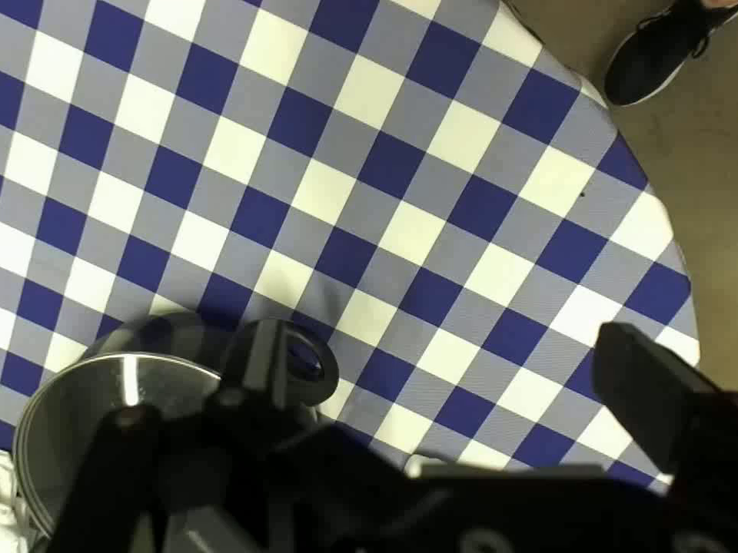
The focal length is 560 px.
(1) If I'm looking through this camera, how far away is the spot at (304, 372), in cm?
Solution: about 41.9 centimetres
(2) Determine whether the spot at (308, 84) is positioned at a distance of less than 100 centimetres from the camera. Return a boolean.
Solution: true
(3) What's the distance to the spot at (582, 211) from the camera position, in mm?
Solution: about 456 millimetres
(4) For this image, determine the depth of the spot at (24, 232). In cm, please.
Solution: about 49.3 centimetres
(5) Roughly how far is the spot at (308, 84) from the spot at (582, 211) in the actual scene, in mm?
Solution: about 236 millimetres
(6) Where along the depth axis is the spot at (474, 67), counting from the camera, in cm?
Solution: about 42.3 centimetres
